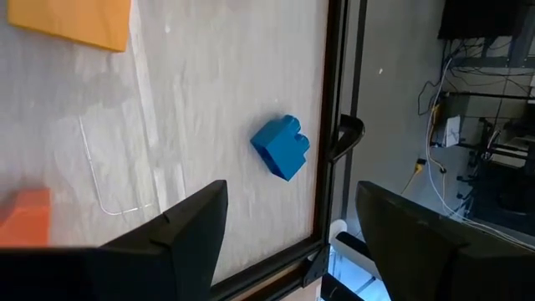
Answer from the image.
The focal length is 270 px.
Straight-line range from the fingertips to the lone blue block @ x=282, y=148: 8.3 in.
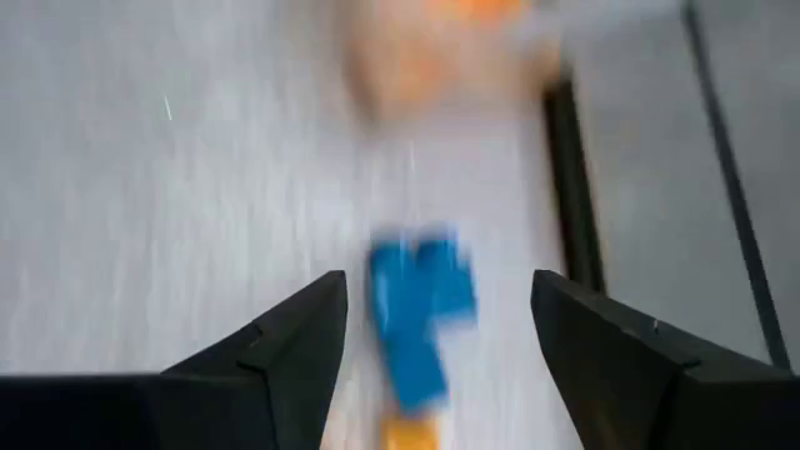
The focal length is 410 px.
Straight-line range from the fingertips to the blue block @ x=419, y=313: 5.5 in.
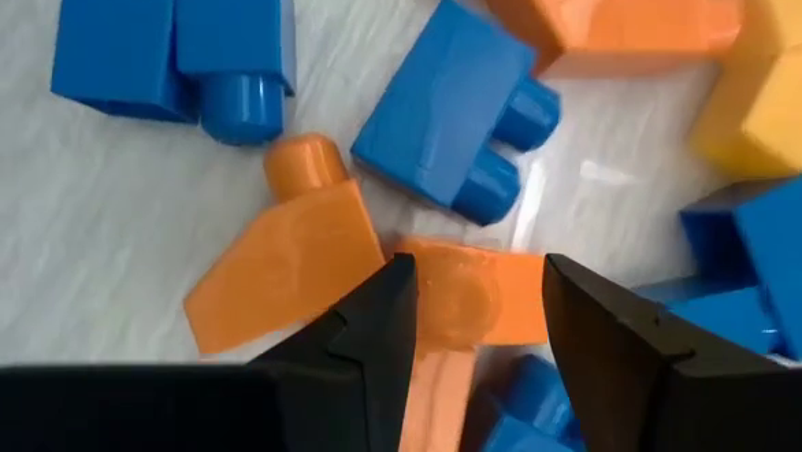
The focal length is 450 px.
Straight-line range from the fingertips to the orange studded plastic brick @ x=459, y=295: 0.7 in.
